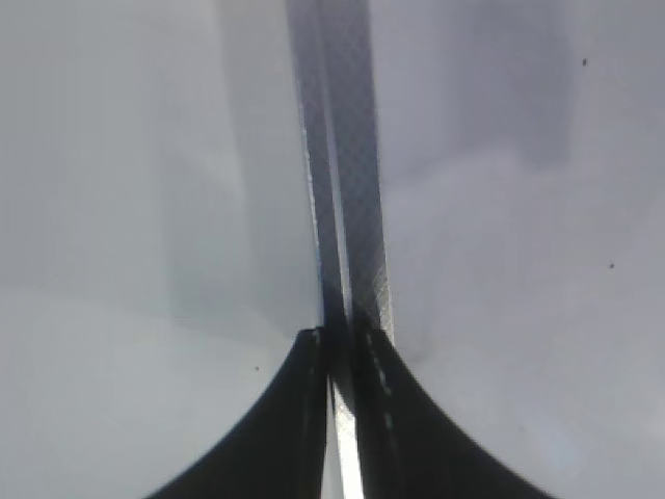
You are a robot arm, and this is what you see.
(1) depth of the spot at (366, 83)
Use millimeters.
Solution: Approx. 116mm.
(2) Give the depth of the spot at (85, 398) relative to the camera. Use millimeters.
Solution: Approx. 136mm.
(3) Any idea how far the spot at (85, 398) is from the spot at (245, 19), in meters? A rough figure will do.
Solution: Approx. 0.10m.
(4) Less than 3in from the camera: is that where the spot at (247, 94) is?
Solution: No.
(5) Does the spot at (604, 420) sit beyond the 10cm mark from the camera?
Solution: Yes.
